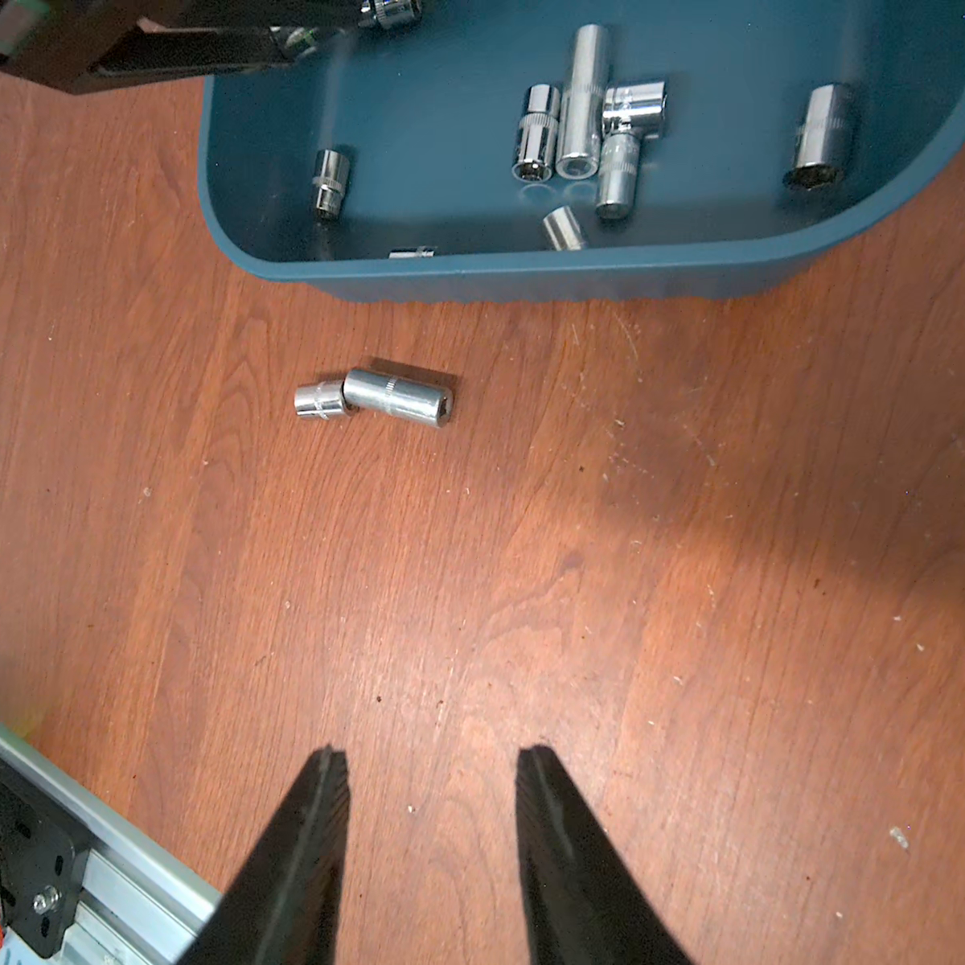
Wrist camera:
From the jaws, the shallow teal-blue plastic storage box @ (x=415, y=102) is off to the left as seen in the photo.
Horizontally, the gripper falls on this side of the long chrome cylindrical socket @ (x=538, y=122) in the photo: left
